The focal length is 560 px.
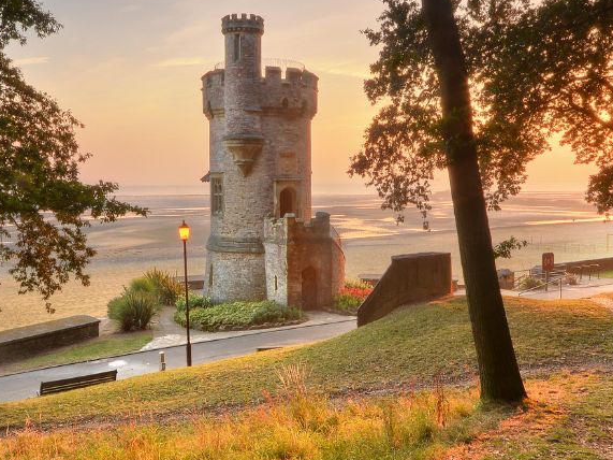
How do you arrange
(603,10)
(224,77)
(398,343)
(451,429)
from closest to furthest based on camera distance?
1. (451,429)
2. (603,10)
3. (398,343)
4. (224,77)

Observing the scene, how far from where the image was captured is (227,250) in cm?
3056

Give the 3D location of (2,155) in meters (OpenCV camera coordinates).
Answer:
(-4.78, -1.19, 8.68)

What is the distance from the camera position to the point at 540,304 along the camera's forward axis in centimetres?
1358

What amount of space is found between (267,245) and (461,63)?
23.2 metres

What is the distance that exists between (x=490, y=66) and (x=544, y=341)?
534 cm

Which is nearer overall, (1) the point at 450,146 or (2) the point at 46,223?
(1) the point at 450,146

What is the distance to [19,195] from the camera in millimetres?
8067

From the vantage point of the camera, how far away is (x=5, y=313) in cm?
3413

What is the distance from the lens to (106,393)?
13.5 m

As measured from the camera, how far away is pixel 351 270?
4748 centimetres

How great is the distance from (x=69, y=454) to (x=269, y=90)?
24954 mm

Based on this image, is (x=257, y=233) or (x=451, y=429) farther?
(x=257, y=233)

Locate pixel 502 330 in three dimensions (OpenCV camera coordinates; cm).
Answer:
(255, 128, 731)

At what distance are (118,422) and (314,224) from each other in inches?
776

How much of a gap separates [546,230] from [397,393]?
254 ft

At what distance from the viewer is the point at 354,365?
1225cm

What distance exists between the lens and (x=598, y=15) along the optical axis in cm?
876

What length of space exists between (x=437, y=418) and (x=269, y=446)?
2017 mm

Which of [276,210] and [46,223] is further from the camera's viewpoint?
[276,210]

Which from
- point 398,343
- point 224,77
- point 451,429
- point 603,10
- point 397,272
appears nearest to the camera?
point 451,429

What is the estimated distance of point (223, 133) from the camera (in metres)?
30.6

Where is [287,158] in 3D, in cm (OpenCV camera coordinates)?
(-105, -400, 3051)
